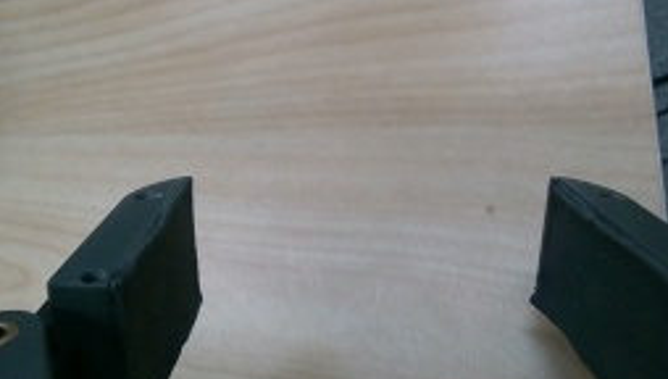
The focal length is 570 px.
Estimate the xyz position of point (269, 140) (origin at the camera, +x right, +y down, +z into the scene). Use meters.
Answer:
(-0.018, -0.013, 0.155)

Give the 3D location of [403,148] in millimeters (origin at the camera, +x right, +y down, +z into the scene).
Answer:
(17, -10, 142)

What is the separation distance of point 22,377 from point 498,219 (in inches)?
3.79

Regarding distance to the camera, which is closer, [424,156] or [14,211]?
[424,156]

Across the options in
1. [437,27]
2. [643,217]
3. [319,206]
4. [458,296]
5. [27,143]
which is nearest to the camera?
[643,217]

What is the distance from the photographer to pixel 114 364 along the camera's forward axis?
2.79 inches

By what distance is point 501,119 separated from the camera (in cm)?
13.9

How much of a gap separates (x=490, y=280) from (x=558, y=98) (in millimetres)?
50

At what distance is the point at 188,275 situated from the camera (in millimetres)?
95

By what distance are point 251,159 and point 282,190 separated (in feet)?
0.05

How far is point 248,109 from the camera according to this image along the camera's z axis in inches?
6.41

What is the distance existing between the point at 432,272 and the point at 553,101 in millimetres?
52

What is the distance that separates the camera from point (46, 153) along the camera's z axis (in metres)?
0.18

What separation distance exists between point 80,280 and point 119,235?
12 mm

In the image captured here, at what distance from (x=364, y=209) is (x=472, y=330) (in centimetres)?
3.8

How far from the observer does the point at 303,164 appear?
14.7cm

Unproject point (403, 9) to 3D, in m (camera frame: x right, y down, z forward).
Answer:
(0.020, -0.053, 0.167)

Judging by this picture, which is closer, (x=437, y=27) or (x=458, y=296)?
(x=458, y=296)

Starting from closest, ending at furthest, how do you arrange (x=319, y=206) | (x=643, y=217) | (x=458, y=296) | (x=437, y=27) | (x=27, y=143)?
(x=643, y=217)
(x=458, y=296)
(x=319, y=206)
(x=437, y=27)
(x=27, y=143)

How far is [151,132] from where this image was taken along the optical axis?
0.553ft

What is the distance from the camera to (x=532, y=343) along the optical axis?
0.11m

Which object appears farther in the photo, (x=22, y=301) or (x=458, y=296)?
(x=22, y=301)

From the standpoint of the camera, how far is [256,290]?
13.2 cm
